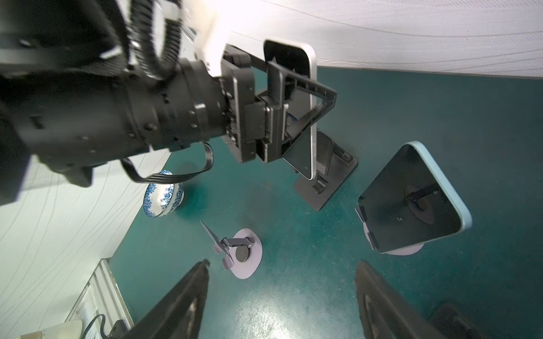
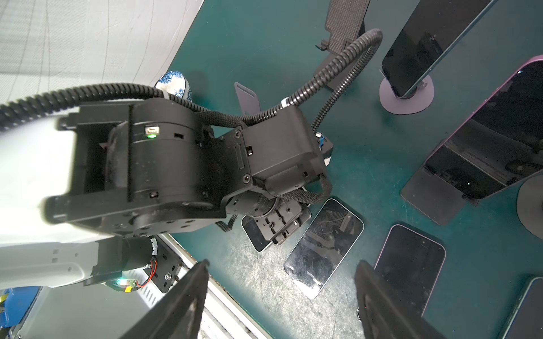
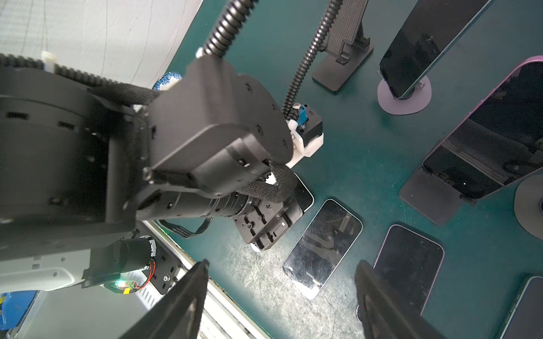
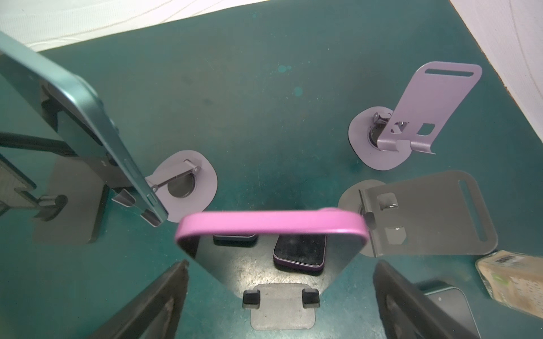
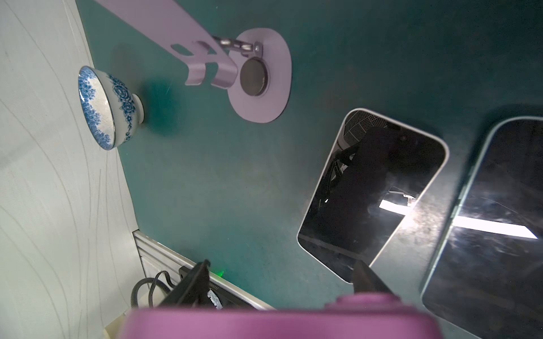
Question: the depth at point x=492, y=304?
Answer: Close to 0.133m.

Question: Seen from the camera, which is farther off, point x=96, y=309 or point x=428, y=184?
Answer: It would be point x=96, y=309.

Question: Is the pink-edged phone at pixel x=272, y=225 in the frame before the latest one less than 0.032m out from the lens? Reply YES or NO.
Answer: NO.

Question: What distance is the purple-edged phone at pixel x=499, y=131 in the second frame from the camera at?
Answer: Looks like 0.181m.

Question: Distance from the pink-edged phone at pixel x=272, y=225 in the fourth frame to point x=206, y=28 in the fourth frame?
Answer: About 0.356m.

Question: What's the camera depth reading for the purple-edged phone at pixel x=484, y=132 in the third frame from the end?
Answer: 0.190m.

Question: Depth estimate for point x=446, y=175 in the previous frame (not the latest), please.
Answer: Around 0.150m.

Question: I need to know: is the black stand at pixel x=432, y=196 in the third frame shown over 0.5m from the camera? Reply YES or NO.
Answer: NO.

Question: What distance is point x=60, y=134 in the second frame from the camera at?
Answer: It's roughly 0.102m from the lens.

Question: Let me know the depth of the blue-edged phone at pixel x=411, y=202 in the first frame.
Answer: The camera is 0.165m from the blue-edged phone at pixel x=411, y=202 in the first frame.

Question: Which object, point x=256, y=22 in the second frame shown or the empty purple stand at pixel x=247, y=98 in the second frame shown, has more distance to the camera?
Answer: That's point x=256, y=22 in the second frame shown.

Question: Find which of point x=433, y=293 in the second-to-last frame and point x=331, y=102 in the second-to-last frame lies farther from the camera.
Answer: Point x=331, y=102 in the second-to-last frame is deeper.

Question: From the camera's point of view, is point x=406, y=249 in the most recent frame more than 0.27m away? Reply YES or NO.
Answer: NO.

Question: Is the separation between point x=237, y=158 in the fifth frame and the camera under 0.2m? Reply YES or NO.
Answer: NO.

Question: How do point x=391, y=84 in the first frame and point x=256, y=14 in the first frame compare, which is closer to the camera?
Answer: It's point x=391, y=84 in the first frame.

